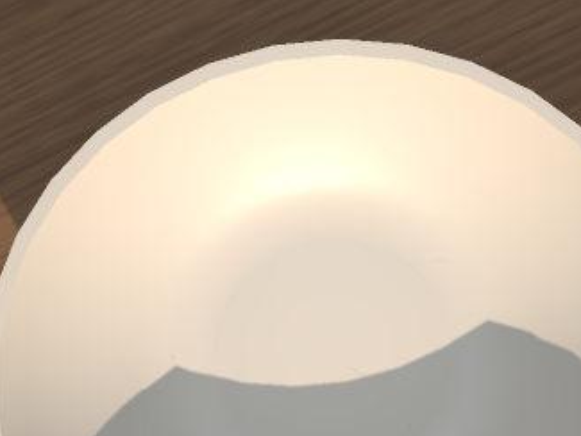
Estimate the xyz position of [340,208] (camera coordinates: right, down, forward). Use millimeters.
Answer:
(12, -2, 184)

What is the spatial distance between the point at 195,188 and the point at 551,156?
0.261 feet

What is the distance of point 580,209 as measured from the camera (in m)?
0.161

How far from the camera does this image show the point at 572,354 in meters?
0.176

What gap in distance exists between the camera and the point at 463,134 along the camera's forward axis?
0.537 feet

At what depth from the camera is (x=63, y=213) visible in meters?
0.155

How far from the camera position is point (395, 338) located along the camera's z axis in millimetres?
189

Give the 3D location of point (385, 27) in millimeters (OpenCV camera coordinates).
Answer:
(23, -46, 183)

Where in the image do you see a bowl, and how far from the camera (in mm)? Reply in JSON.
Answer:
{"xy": [335, 347], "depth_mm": 189}

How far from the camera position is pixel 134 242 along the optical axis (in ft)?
0.573

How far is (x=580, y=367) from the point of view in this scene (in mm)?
175

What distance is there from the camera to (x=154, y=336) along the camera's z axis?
0.186 metres
